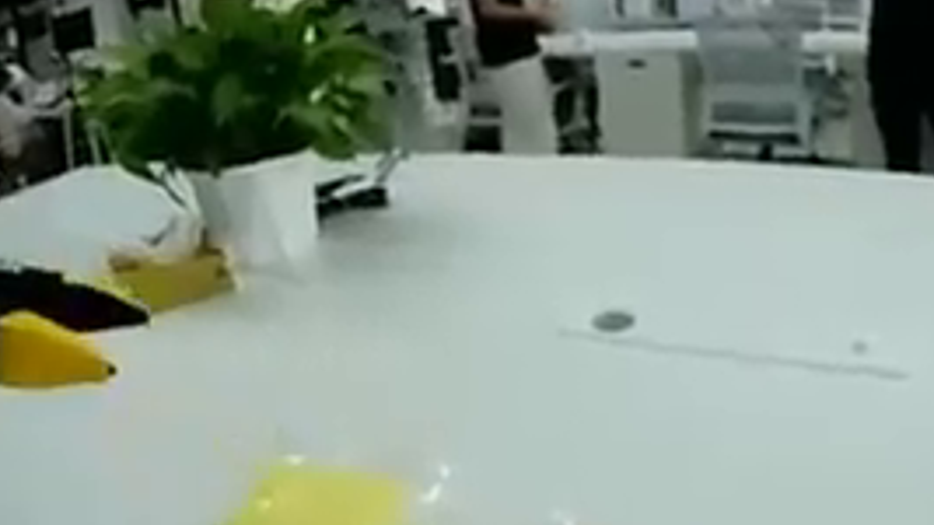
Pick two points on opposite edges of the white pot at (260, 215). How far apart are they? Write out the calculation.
Real span: about 12.8 cm
Edges: (207, 229), (313, 206)
Span in the image = sqrt((313 - 207)^2 + (229 - 206)^2) = 108 px
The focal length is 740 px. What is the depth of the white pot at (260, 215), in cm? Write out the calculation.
Depth = focal length * real span / span in the image = 740 * 12.8 / 108 = 87.7 cm
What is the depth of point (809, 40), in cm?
261.6
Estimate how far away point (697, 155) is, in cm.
302.0
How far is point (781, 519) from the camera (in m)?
0.347
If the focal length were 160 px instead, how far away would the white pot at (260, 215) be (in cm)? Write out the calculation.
Depth = focal length * real span / span in the image = 160 * 12.8 / 108 = 19.0 cm
